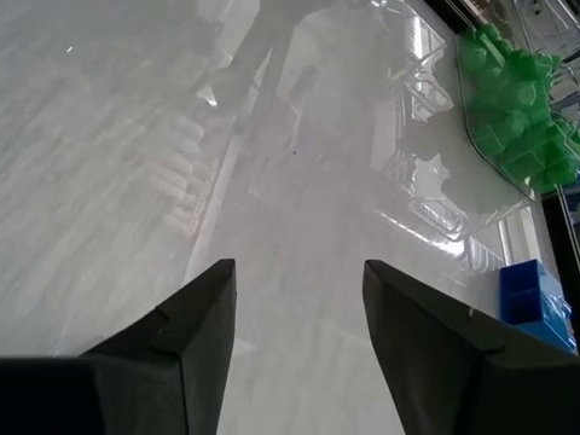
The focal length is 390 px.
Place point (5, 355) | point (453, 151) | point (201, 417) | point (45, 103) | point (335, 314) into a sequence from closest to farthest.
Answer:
point (201, 417)
point (5, 355)
point (45, 103)
point (335, 314)
point (453, 151)

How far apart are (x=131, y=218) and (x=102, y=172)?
25mm

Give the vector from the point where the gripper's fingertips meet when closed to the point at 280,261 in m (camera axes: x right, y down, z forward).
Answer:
(-0.007, 0.005, 0.105)

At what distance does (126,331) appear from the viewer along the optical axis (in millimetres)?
65

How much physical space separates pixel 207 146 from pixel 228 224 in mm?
46

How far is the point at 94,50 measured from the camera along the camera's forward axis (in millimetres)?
193

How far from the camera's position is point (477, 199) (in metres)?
0.404

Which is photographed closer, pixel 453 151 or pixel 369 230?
pixel 369 230

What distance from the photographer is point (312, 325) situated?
211 mm

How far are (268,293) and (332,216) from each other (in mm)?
77

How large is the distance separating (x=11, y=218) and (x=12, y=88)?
60 mm

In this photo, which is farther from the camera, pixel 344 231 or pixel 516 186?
pixel 516 186

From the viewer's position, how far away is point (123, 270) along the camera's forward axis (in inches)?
6.29

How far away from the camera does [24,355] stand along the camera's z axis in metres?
0.127

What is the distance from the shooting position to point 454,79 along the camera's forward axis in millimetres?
509

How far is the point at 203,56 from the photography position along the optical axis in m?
0.242

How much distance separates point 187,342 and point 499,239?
402 millimetres

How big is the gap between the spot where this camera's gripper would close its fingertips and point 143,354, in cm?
5.8

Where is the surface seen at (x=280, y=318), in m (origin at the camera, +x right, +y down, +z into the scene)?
(-0.005, 0.051, 0.200)

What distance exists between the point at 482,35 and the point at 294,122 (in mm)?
395

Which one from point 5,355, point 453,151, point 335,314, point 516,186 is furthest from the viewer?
point 516,186

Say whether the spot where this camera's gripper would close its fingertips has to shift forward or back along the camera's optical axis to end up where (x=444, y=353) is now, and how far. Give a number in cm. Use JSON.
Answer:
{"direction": "back", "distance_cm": 3.9}

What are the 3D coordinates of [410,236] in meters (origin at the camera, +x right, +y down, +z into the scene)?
(0.090, 0.014, 0.303)

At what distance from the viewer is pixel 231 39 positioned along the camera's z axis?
0.265 metres

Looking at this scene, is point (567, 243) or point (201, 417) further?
point (567, 243)

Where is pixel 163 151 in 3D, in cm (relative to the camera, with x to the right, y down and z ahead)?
(-6.4, -3.3, 19.5)

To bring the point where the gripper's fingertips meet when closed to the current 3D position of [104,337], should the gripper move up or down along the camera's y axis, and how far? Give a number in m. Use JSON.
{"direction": "down", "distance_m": 0.027}
